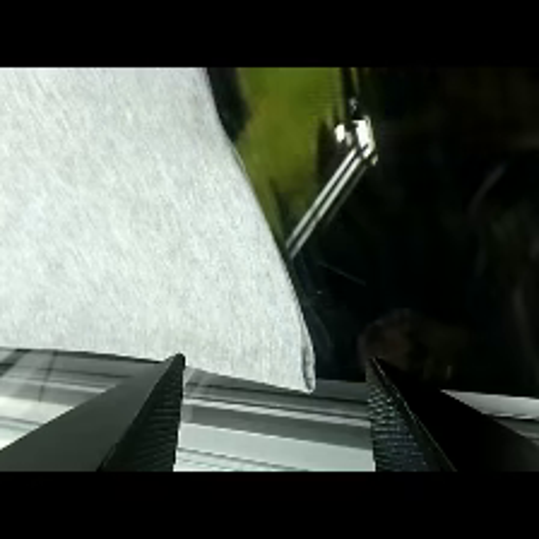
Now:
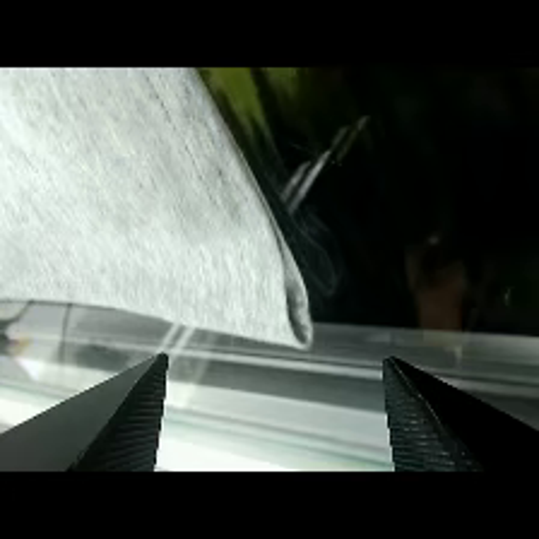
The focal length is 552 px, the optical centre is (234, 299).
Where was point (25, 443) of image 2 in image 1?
on the gripper
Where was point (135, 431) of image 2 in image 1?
on the gripper
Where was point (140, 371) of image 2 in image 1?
on the gripper
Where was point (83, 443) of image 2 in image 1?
on the gripper
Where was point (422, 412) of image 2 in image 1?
on the gripper
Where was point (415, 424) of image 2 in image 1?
on the gripper
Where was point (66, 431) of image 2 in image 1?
on the gripper
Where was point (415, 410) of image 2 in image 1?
on the gripper
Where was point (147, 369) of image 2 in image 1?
on the gripper
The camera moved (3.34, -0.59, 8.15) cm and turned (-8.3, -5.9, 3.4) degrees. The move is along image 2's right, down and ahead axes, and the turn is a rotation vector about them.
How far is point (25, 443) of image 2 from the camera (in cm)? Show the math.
Match in image 1: it moves with the camera, so can't triangulate
Depth ≈ 10.5 cm
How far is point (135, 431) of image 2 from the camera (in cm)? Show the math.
Match in image 1: it moves with the camera, so can't triangulate
Depth ≈ 14.1 cm
